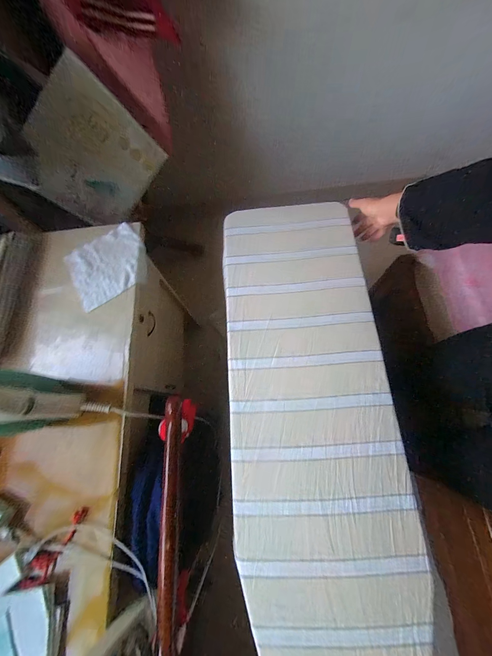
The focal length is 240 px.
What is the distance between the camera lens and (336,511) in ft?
1.313

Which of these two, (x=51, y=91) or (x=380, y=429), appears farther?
(x=51, y=91)

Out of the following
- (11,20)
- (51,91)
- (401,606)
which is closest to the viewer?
(401,606)

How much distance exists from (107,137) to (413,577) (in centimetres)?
116.6

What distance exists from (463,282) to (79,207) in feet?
3.651

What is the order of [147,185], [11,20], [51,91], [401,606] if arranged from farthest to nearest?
[147,185], [51,91], [11,20], [401,606]

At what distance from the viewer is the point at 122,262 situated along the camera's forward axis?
54.9 centimetres

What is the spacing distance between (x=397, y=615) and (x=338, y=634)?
0.318 feet

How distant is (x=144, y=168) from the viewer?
740 mm

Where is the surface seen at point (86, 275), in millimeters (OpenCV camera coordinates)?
(-365, -120, 541)

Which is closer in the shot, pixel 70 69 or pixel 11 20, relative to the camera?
pixel 11 20

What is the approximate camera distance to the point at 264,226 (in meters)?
0.569

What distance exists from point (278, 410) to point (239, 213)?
0.459 metres

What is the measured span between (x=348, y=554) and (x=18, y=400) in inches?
21.40

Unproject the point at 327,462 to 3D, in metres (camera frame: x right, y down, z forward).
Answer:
(0.144, 0.238, 0.419)

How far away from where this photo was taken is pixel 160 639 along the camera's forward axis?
0.362 m

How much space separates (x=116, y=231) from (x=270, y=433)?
574mm

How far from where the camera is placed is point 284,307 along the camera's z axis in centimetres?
50.9

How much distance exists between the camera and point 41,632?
1.116ft

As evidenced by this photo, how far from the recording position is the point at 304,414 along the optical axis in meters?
0.446

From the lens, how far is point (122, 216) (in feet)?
2.485

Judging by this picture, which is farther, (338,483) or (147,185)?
(147,185)

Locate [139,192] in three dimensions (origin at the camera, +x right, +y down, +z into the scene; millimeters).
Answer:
(-340, -432, 757)
